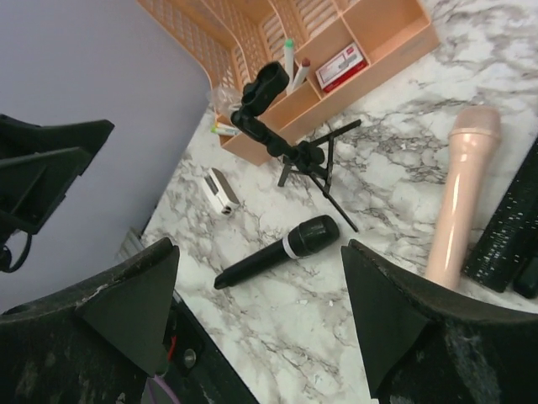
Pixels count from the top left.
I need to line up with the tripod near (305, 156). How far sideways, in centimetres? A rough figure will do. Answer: About 5 centimetres right, I think.
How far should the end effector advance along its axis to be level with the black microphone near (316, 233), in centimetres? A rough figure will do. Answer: Still 16 centimetres.
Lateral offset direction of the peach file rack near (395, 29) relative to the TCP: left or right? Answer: It's right for the peach file rack near (395, 29).
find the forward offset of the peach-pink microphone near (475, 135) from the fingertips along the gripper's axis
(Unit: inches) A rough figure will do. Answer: 7 inches or so.
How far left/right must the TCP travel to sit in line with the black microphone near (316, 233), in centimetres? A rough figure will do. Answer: Roughly 6 centimetres right.
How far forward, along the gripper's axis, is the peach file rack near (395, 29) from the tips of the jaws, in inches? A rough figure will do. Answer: Close to 16 inches.
